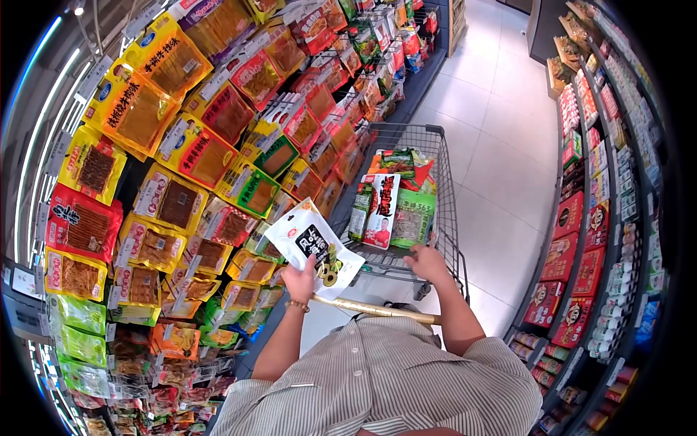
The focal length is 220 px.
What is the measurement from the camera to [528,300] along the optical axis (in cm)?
102.3

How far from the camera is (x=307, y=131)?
95.8cm

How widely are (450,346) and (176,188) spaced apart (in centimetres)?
89.0

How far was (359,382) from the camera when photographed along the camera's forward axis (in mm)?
239

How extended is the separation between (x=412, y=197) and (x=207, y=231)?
83.2cm

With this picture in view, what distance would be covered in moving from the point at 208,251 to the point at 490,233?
1.649 meters

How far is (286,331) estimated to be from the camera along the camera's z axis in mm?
459

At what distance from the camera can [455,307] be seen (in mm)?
416

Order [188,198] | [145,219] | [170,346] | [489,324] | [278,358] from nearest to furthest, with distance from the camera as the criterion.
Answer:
[278,358], [145,219], [188,198], [170,346], [489,324]

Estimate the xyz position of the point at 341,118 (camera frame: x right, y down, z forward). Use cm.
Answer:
(2.9, -52.0, 106.6)

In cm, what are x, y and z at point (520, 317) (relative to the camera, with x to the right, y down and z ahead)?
(125.0, 66.6, 100.2)

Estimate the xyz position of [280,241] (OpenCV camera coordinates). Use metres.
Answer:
(-0.137, 0.056, 0.545)

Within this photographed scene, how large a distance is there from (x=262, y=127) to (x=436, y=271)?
0.790 metres

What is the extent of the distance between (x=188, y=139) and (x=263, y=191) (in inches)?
16.64

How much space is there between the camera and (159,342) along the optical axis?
75.1 cm

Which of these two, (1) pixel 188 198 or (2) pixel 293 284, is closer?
(2) pixel 293 284

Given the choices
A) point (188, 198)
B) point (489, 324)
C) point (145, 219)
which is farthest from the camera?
point (489, 324)

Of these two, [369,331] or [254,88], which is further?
[254,88]

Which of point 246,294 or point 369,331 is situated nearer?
point 369,331

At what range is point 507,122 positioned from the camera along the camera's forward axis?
58.26 inches

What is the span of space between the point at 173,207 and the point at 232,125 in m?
0.358

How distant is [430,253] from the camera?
529 mm

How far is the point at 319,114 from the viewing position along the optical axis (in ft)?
3.311
